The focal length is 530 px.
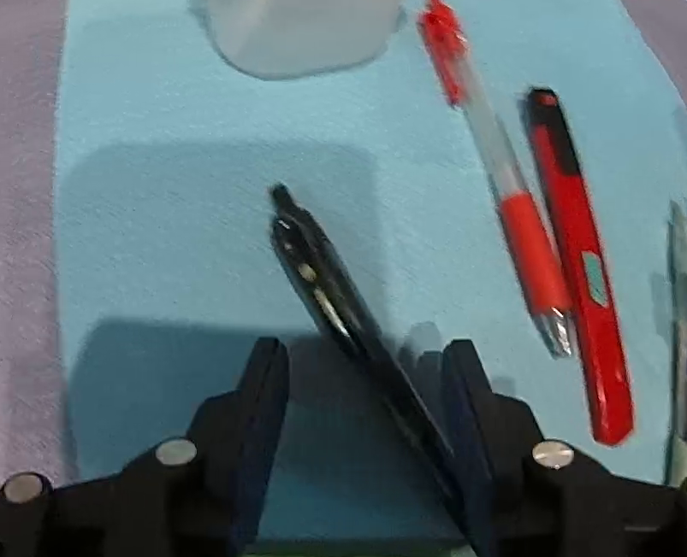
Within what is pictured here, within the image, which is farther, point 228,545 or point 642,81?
point 642,81

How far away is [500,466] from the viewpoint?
0.260ft

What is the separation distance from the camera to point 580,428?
5.40 inches

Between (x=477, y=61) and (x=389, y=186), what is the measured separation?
67 millimetres

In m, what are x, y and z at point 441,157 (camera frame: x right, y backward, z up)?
(0.031, -0.161, 0.038)

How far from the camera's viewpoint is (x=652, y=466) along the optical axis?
135 mm

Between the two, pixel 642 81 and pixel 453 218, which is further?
pixel 642 81

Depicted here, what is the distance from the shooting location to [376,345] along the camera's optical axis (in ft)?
0.441

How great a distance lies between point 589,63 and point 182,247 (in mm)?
174

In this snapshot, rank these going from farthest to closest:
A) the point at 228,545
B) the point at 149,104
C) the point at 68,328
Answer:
1. the point at 149,104
2. the point at 68,328
3. the point at 228,545

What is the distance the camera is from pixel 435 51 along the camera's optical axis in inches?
6.77

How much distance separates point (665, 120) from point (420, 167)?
0.390ft

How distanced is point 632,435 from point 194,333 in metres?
0.130

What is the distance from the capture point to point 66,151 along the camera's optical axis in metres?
0.143

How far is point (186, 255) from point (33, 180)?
0.056 meters

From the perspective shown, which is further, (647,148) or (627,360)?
(647,148)

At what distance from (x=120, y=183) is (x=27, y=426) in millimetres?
75

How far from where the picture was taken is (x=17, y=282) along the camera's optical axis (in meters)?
0.129

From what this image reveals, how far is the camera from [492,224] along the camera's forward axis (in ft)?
0.511

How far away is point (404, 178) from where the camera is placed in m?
0.157

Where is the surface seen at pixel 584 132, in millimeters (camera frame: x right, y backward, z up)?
(89, -174, 53)

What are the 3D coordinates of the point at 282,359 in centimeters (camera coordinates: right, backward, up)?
(-1.4, -11.8, -1.9)

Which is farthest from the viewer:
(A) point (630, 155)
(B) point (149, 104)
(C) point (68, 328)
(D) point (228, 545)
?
(A) point (630, 155)
